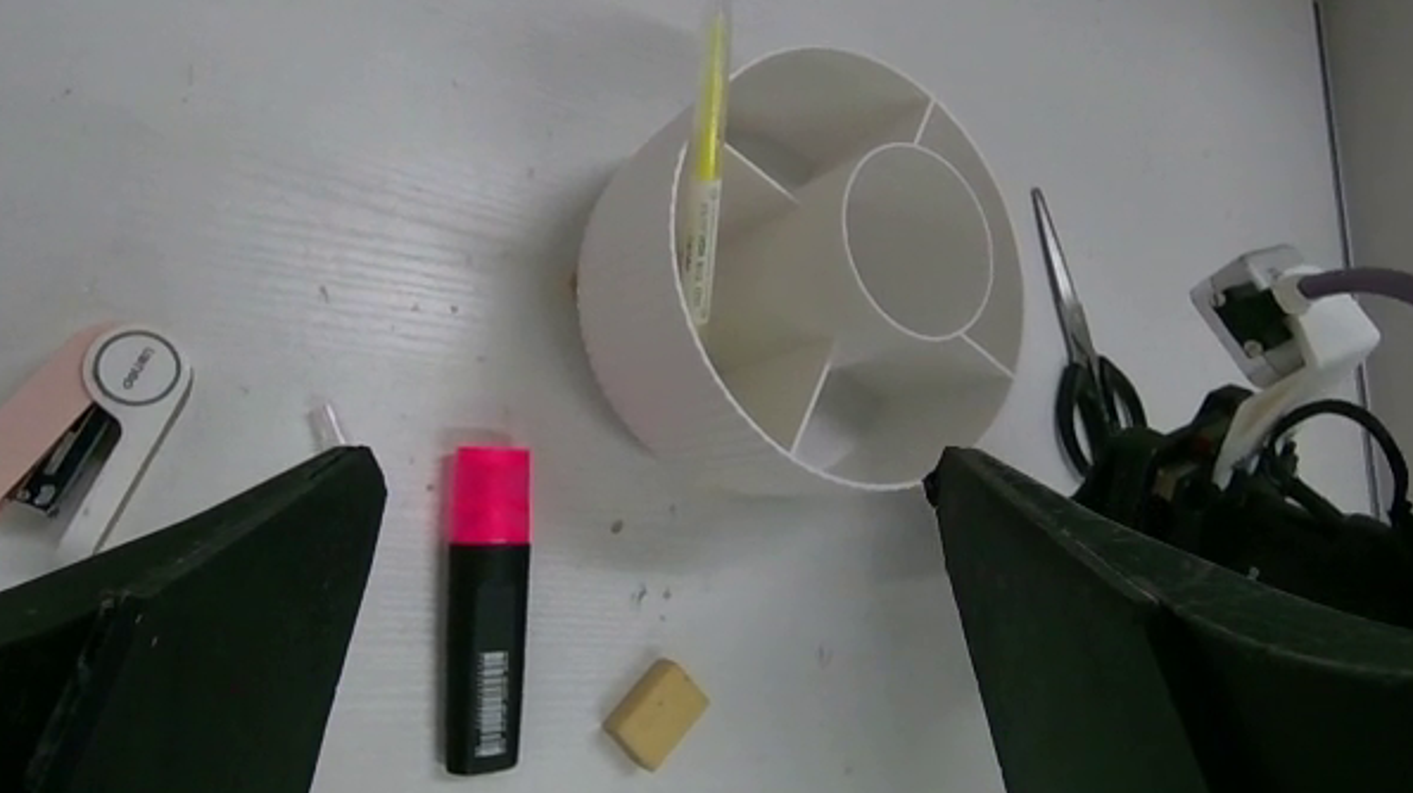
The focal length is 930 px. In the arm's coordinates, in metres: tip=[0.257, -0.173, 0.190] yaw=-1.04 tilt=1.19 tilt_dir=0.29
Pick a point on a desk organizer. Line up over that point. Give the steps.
Desk organizer: at (858, 350)
Spot straight below the gripper: (395, 528)
Error right in the image: about 0.115 m
Error up in the image: about 0.052 m
Image right, in the arm's axes = (cos(yaw), sin(yaw)) = (cos(-1.04), sin(-1.04)) = (0.506, -0.862)
Image up, in the arm's axes = (-sin(yaw), cos(yaw)) = (0.862, 0.506)
Move = error right * image right + error up * image up = 0.115 * (0.506, -0.862) + 0.052 * (0.862, 0.506) = (0.103, -0.073) m
Target = tip + move = (0.257, -0.173) + (0.103, -0.073) = (0.360, -0.246) m
Distance to move = sqrt(0.103^2 + (-0.073)^2) = 0.126 m
Lined up already (within 0.02 m)? 0.126 >= 0.02, so no
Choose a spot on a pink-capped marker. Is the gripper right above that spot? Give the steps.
Pink-capped marker: at (488, 528)
Spot straight below the gripper: (395, 528)
Error right in the image: about 0.026 m
Error up in the image: about 0.000 m
Image right, in the arm's axes = (cos(yaw), sin(yaw)) = (cos(-1.04), sin(-1.04)) = (0.506, -0.862)
Image up, in the arm's axes = (-sin(yaw), cos(yaw)) = (0.862, 0.506)
Move = error right * image right + error up * image up = 0.026 * (0.506, -0.862) + 0.000 * (0.862, 0.506) = (0.013, -0.022) m
Target = tip + move = (0.257, -0.173) + (0.013, -0.022) = (0.270, -0.195) m
Distance to move = sqrt(0.013^2 + (-0.022)^2) = 0.026 m
Lined up (within 0.02 m)? 0.026 >= 0.02, so no
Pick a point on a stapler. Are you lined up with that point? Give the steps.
Stapler: at (65, 452)
Spot straight below the gripper: (395, 528)
Error right in the image: about -0.093 m
Error up in the image: about 0.016 m
Image right, in the arm's axes = (cos(yaw), sin(yaw)) = (cos(-1.04), sin(-1.04)) = (0.506, -0.862)
Image up, in the arm's axes = (-sin(yaw), cos(yaw)) = (0.862, 0.506)
Move = error right * image right + error up * image up = -0.093 * (0.506, -0.862) + 0.016 * (0.862, 0.506) = (-0.033, 0.088) m
Target = tip + move = (0.257, -0.173) + (-0.033, 0.088) = (0.224, -0.085) m
Distance to move = sqrt((-0.033)^2 + 0.088^2) = 0.094 m
Lined up (within 0.02 m)? 0.094 >= 0.02, so no
